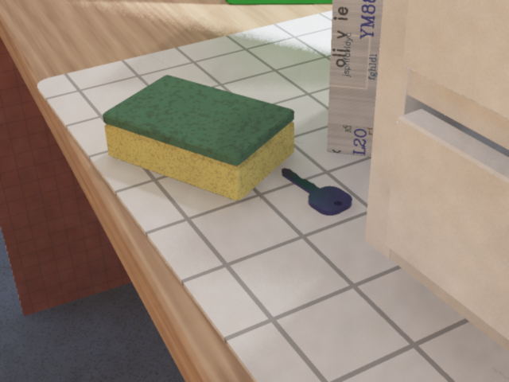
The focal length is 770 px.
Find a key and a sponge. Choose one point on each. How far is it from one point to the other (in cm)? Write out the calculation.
Key: at (322, 196), depth ≈ 37.9 cm
Sponge: at (200, 135), depth ≈ 38.2 cm
Offset across the image ≈ 6.8 cm
Depth offset = 38.2 − 37.9 = 0.3 cm
Total distance = √(offset across the image² + depth offset²) = √(6.8² + 0.3²) = 6.8 cm
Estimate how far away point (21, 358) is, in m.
1.447
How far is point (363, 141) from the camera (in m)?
0.409
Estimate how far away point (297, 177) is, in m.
0.395
